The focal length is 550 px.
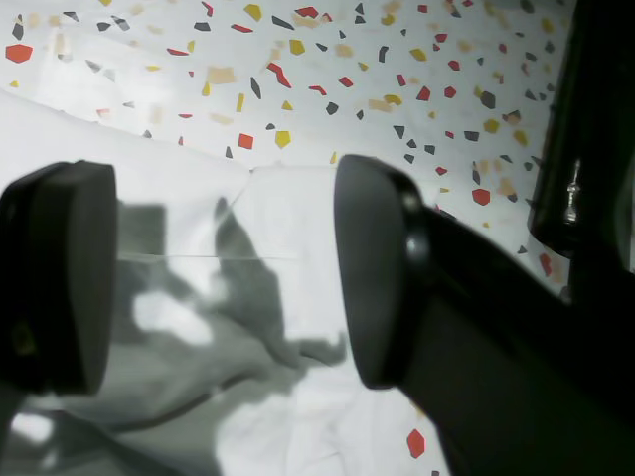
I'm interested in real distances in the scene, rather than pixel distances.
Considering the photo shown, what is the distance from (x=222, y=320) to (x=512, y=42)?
0.317 meters

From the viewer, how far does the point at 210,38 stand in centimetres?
33.2

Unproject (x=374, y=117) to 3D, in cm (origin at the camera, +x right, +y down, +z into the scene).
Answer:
(3.5, -8.0, 36.8)

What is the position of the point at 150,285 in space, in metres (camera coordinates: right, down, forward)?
(-0.089, 0.026, 0.282)

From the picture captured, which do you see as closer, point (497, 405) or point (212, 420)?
point (497, 405)

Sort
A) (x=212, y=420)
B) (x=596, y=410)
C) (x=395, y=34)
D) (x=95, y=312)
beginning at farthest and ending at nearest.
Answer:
(x=395, y=34) > (x=212, y=420) > (x=95, y=312) > (x=596, y=410)

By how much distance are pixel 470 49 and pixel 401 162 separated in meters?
0.120

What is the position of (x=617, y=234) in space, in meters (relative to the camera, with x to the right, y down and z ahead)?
(0.195, -0.004, 0.402)

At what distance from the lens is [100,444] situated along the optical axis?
0.250 m

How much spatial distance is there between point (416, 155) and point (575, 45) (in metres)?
0.188

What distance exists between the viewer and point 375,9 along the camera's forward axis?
0.393 m

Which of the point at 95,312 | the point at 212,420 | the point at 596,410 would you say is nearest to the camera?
the point at 596,410

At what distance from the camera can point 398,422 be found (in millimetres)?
322

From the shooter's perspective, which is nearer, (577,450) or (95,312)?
(577,450)

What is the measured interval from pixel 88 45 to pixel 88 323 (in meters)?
0.264

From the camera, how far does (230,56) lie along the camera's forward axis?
33.4 centimetres

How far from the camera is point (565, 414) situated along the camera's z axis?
0.062 metres

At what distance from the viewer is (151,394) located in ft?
0.865

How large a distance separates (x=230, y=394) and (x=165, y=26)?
0.724 ft

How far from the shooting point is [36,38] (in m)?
0.284

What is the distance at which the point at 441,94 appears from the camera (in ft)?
1.306

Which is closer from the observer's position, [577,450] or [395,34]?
[577,450]

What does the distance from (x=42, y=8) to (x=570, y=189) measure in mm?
356
